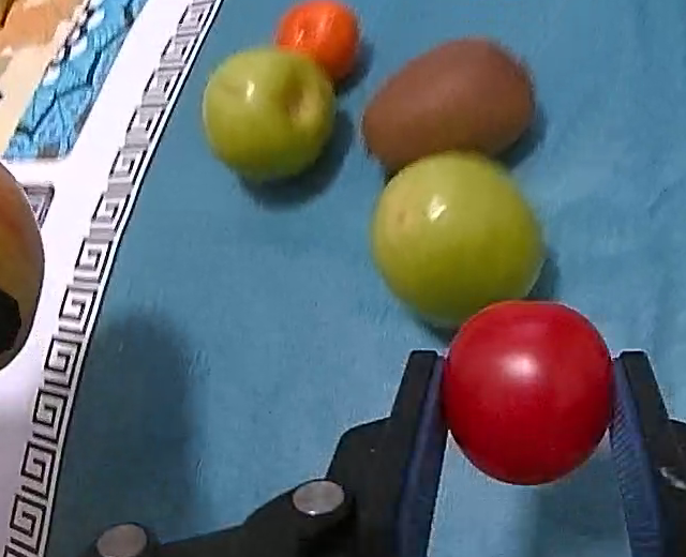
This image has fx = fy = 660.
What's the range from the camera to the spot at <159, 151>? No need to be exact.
31 cm
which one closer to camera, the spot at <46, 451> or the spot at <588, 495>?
the spot at <588, 495>
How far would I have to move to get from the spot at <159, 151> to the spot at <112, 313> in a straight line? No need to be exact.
8 cm
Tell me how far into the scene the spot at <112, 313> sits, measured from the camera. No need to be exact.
28 cm
